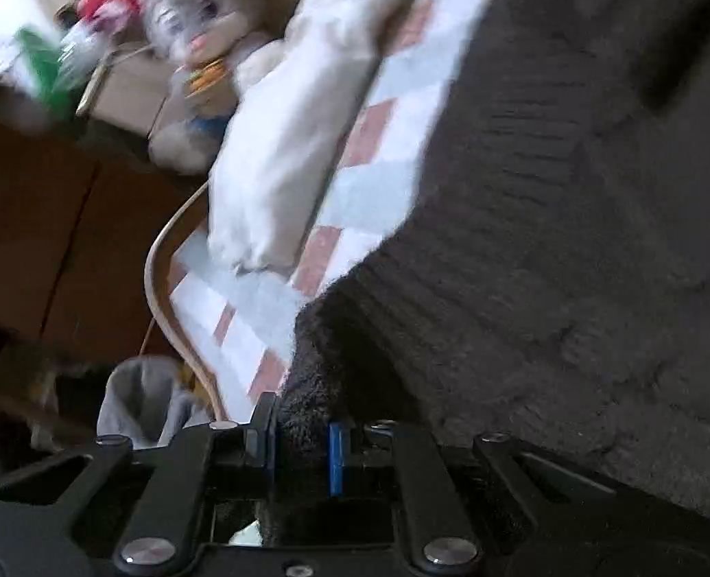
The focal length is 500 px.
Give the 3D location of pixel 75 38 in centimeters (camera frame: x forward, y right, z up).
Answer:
(87.8, -57.9, 53.8)

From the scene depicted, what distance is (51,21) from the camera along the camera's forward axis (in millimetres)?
1051

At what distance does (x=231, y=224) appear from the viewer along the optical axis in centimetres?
59.3

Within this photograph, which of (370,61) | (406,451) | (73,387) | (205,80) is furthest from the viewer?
(73,387)

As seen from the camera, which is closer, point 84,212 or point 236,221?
point 236,221

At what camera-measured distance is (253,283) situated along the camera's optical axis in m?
0.621

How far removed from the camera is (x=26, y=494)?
6.2cm

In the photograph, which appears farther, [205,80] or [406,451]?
[205,80]

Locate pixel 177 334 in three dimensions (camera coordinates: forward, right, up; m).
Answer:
(0.783, -0.283, -0.074)

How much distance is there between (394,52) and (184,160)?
499mm

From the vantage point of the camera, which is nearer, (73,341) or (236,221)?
(236,221)

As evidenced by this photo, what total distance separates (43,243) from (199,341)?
0.328 meters

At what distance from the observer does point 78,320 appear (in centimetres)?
81.0

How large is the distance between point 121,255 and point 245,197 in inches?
15.95

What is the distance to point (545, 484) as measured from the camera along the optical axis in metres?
0.078

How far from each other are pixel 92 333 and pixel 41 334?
0.097 metres

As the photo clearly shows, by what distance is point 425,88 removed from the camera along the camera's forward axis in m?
0.398

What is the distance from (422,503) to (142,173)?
33.28 inches

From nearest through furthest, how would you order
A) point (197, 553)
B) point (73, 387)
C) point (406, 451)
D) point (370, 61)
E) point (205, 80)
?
point (197, 553), point (406, 451), point (370, 61), point (205, 80), point (73, 387)

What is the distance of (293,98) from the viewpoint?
0.507 metres

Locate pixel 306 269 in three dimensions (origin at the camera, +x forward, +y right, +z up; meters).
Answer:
(0.477, -0.045, 0.017)

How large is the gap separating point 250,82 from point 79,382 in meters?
0.728

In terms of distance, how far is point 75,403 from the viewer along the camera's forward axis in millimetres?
966
